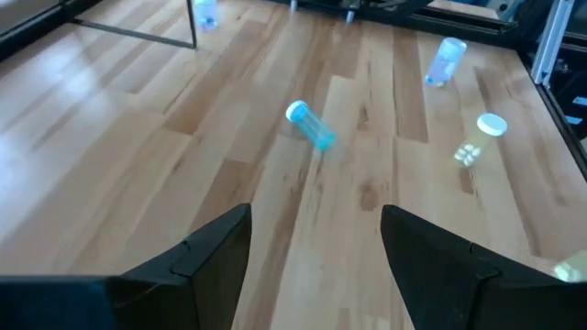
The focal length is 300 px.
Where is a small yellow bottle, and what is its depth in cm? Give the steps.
Location: (492, 125)
Opposite edges: (456, 160), (499, 117)
Apparent size = √((499 − 456)² + (160 − 117)²) = 61 px
True size ≈ 6.2 cm
Depth = focal length × true size / apparent size = 300 × 6.2 / 61 = 30.5 cm
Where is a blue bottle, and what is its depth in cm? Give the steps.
Location: (300, 115)
Opposite edges: (290, 104), (331, 145)
Apparent size = √((331 − 290)² + (145 − 104)²) = 58 px
True size ≈ 6.7 cm
Depth = focal length × true size / apparent size = 300 × 6.7 / 58 = 34.7 cm
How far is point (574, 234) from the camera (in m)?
0.293
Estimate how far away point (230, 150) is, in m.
0.318
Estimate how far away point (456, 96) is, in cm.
42.4
